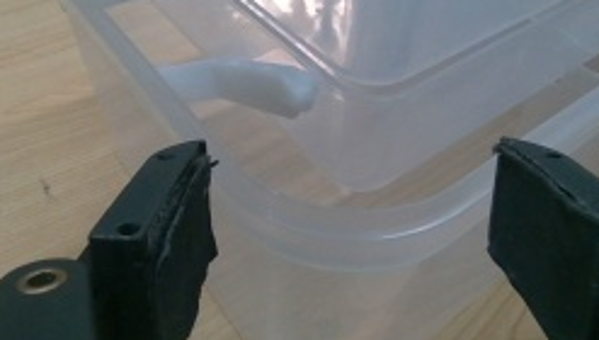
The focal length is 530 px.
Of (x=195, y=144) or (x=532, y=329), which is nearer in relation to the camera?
(x=195, y=144)

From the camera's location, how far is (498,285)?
210 millimetres

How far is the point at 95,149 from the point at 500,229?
0.207 meters

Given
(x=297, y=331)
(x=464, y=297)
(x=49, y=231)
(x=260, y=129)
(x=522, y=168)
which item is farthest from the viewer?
(x=260, y=129)

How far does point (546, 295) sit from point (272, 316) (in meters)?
0.081

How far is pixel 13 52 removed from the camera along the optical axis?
30.3 cm

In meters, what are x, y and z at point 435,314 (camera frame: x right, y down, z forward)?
(0.046, 0.049, 0.182)

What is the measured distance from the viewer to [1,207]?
0.227m

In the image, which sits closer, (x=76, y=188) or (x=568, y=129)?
(x=568, y=129)

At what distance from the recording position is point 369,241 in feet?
0.306

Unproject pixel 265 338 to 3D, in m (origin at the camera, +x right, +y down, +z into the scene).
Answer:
(-0.011, 0.053, 0.167)

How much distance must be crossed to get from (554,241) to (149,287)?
0.060 metres

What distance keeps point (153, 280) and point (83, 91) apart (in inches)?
9.43

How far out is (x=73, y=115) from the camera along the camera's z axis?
26.8 centimetres

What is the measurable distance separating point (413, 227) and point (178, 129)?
2.36 inches

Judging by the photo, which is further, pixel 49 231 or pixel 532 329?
pixel 49 231

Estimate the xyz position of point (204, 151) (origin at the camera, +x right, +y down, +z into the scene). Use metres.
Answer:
(-0.018, -0.003, 0.098)

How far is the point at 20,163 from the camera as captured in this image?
0.244 metres

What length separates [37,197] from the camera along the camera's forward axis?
232 millimetres

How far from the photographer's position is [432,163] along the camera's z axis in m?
0.253

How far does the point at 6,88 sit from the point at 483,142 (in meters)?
0.254

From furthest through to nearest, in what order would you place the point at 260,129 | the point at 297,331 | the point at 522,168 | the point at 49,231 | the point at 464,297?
the point at 260,129 > the point at 49,231 > the point at 464,297 > the point at 297,331 > the point at 522,168

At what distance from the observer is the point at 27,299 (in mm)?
63
